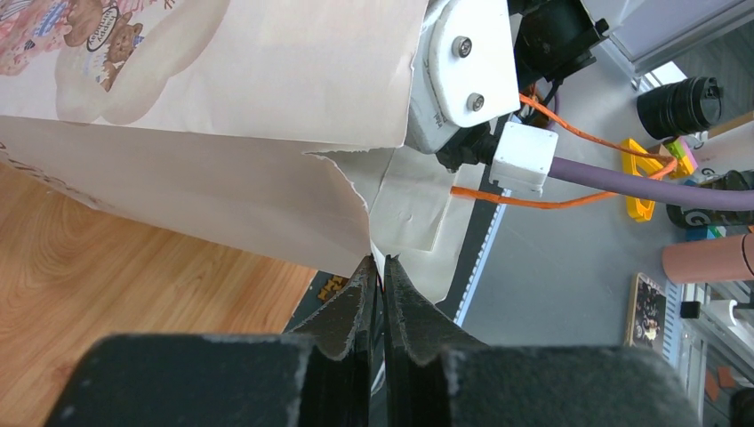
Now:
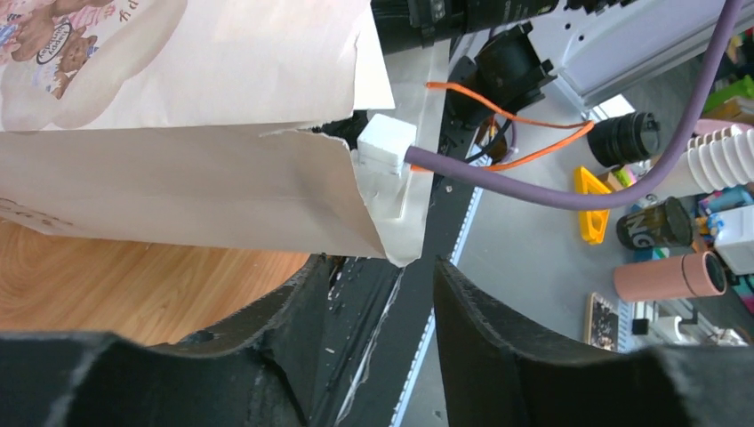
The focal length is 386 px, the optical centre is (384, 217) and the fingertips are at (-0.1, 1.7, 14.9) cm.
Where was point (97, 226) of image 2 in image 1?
[136, 212]
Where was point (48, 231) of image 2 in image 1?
[93, 206]
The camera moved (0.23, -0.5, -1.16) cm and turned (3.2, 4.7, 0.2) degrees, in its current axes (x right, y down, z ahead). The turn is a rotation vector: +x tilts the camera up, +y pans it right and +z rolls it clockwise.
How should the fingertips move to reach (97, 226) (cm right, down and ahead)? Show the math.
Same point in image 1: (136, 212)
Lens distortion: small
Without the rotation = (136, 212) rotated by (-3.2, -4.7, -0.2) degrees = (88, 235)
Shift in x = 88 − 97 = -9 px, too small to triangulate
Depth by eye ≈ 22.5 cm
Right of the camera ≈ -17.0 cm
Down from the camera ≈ 0.5 cm
Offset = (right, down, depth) − fingertips = (-17.0, 0.5, 22.5) − (-0.1, 1.7, 14.9) = (-16.9, -1.2, 7.6) cm
Between the fingers? no
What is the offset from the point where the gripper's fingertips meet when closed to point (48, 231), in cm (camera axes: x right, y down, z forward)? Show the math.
Same point in image 1: (93, 206)
Lens distortion: small
Without the rotation = (93, 206) rotated by (-3.2, -4.7, -0.2) degrees = (40, 229)
Shift in x = 40 − 48 = -8 px, too small to triangulate
Depth by eye ≈ 26.2 cm
Right of the camera ≈ -23.2 cm
Down from the camera ≈ 1.0 cm
Offset = (right, down, depth) − fingertips = (-23.2, 1.0, 26.2) − (-0.1, 1.7, 14.9) = (-23.1, -0.7, 11.3) cm
Between the fingers? no
